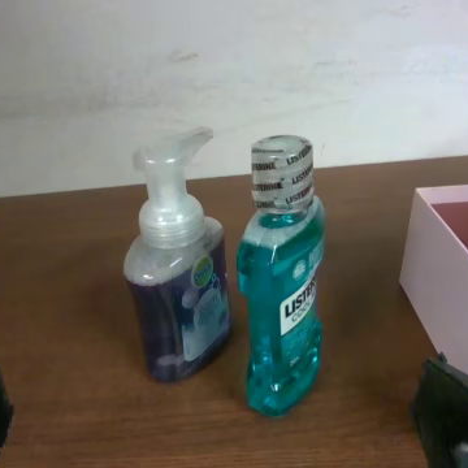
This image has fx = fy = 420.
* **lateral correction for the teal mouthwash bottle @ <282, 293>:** Right 3.6 cm
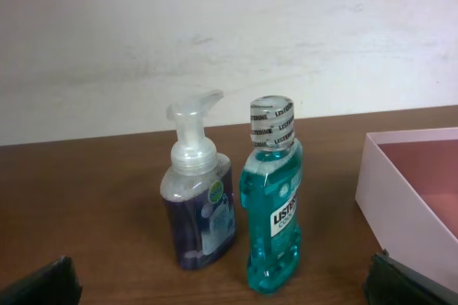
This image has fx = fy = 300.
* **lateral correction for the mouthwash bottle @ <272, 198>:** Right 3.6 cm
